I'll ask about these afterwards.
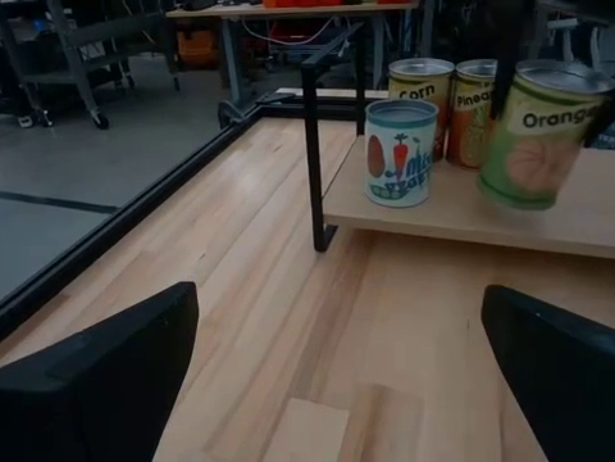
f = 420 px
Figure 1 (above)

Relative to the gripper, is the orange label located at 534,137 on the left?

No

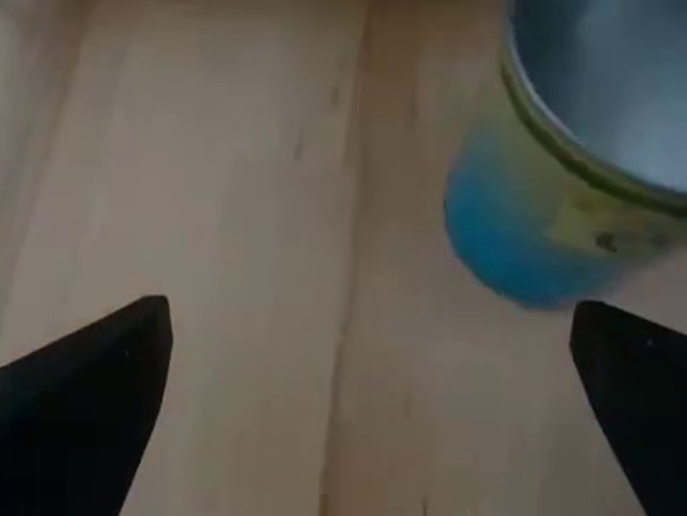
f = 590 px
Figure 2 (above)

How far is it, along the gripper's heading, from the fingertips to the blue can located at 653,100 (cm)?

0.5 cm

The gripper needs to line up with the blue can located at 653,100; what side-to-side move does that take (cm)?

Right by 4.5 cm

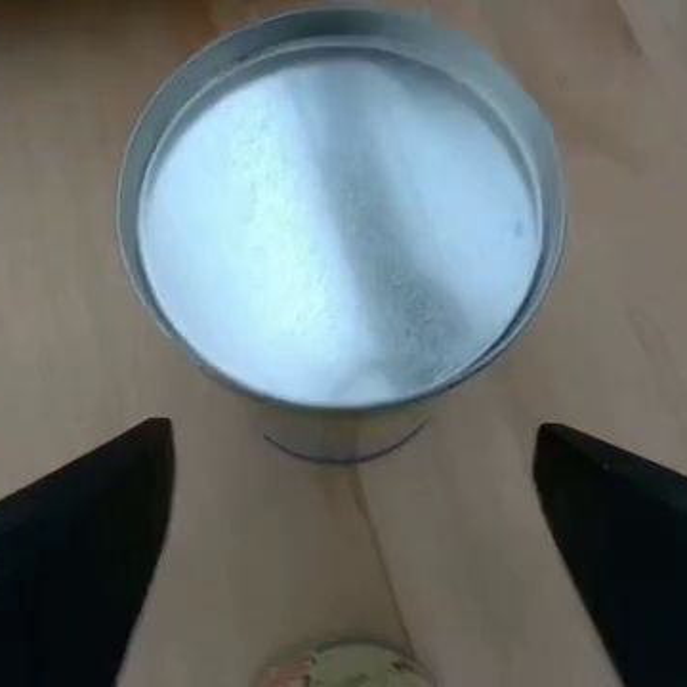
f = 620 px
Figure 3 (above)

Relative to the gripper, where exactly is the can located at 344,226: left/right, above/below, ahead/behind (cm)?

Left by 0.5 cm, up by 4.1 cm, forward by 0.0 cm

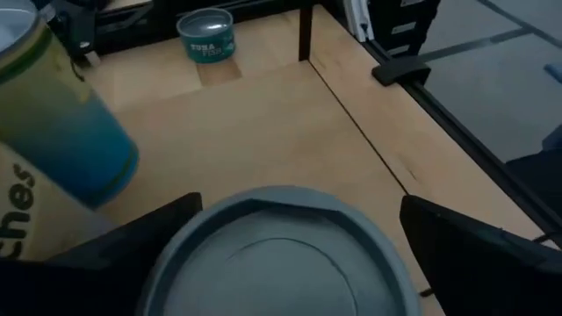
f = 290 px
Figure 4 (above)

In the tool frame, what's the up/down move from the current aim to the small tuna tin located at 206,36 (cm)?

Up by 7.8 cm

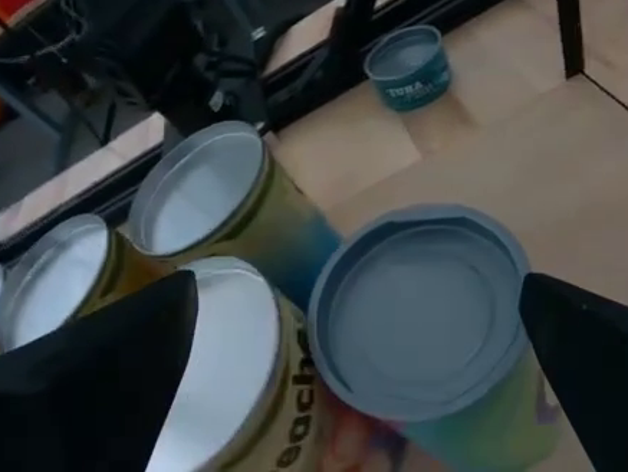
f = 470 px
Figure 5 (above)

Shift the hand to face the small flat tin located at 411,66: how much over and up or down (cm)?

Right by 5.3 cm, up by 4.2 cm

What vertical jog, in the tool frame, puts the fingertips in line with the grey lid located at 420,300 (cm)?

Down by 1.1 cm

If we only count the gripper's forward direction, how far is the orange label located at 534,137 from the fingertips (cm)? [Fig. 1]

20.5 cm

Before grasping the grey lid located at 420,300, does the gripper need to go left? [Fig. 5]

No

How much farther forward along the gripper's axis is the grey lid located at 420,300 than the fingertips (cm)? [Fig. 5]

1.8 cm

